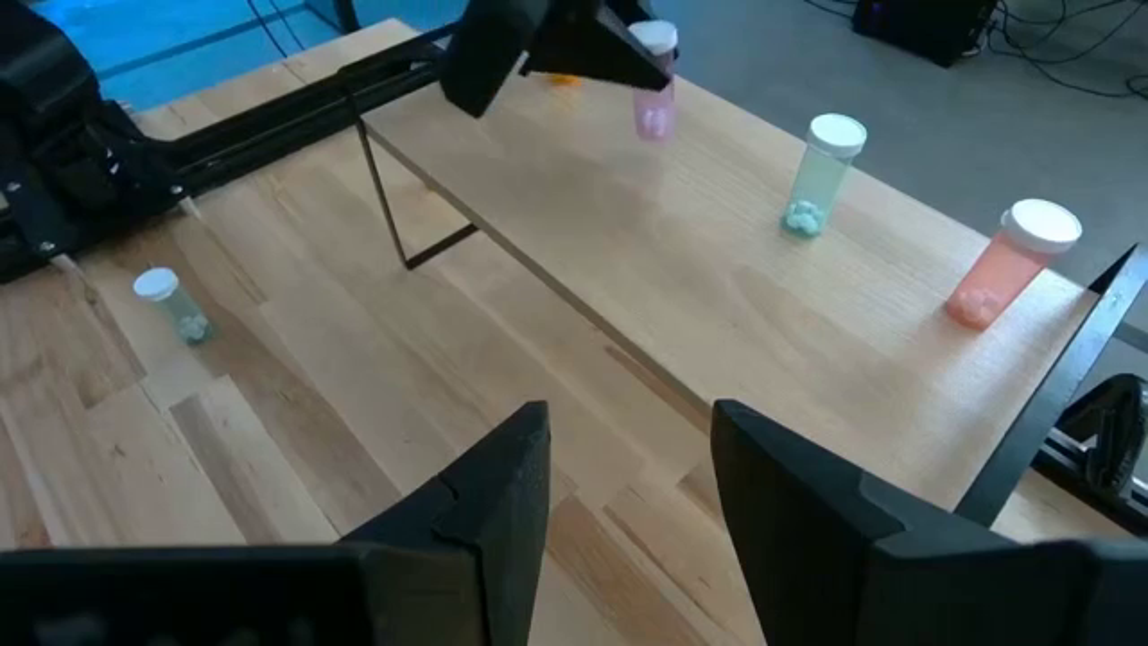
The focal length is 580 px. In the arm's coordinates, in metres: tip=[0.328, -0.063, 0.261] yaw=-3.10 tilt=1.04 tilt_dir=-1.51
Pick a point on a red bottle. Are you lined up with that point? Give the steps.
Red bottle: at (1005, 270)
Spot straight below the gripper: below the picture
Error right in the picture ≈ 0.174 m
Error up in the picture ≈ 0.128 m
Picture right, in the arm's axes = (cos(yaw), sin(yaw)) = (cos(-3.10), sin(-3.10)) = (-0.999, -0.042)
Picture up, in the arm's axes = (-sin(yaw), cos(yaw)) = (0.042, -0.999)
Move = error right × picture right + error up × picture up = 0.174 × (-0.999, -0.042) + 0.128 × (0.042, -0.999) = (-0.168, -0.135) m
Goal = tip + move = (0.328, -0.063) + (-0.168, -0.135) = (0.160, -0.198) m
Length of the move = √((-0.168)² + (-0.135)²) = 0.216 m
Lined up (within 0.02 m)? 0.216 ≥ 0.02, so no
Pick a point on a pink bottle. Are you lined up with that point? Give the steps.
Pink bottle: at (653, 112)
Spot straight below the gripper: below the picture
Error right in the picture ≈ 0.026 m
Error up in the picture ≈ 0.264 m
Picture right, in the arm's axes = (cos(yaw), sin(yaw)) = (cos(-3.10), sin(-3.10)) = (-0.999, -0.042)
Picture up, in the arm's axes = (-sin(yaw), cos(yaw)) = (0.042, -0.999)
Move = error right × picture right + error up × picture up = 0.026 × (-0.999, -0.042) + 0.264 × (0.042, -0.999) = (-0.015, -0.265) m
Goal = tip + move = (0.328, -0.063) + (-0.015, -0.265) = (0.313, -0.328) m
Length of the move = √((-0.015)² + (-0.265)²) = 0.265 m
Lined up (within 0.02 m)? 0.265 ≥ 0.02, so no
